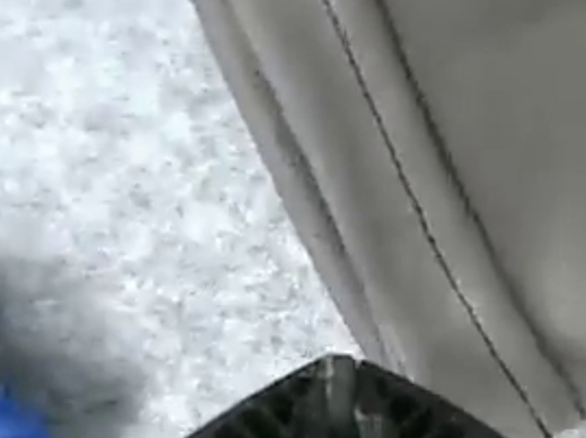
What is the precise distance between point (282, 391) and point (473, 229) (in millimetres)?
49

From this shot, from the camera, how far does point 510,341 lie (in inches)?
6.22

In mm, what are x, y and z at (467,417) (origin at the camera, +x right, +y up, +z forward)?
(20, -22, 111)

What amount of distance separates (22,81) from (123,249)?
0.030 meters

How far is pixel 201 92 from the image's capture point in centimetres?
15.3

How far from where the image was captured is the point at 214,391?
169 mm

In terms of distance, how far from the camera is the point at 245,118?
154 millimetres

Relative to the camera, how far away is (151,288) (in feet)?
0.540

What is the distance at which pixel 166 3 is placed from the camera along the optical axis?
0.491 feet

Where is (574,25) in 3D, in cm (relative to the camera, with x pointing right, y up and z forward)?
(4.1, 2.8, 14.2)

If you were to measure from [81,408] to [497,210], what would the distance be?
0.257ft

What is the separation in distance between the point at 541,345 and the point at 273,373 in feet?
0.146

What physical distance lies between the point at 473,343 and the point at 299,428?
0.175 ft

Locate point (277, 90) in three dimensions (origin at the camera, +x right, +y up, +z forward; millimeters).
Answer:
(-2, 20, 151)

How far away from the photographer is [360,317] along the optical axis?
0.161 m

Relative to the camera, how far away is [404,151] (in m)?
0.151

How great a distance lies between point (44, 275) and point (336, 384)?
65 mm

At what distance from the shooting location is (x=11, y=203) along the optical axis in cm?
16.4
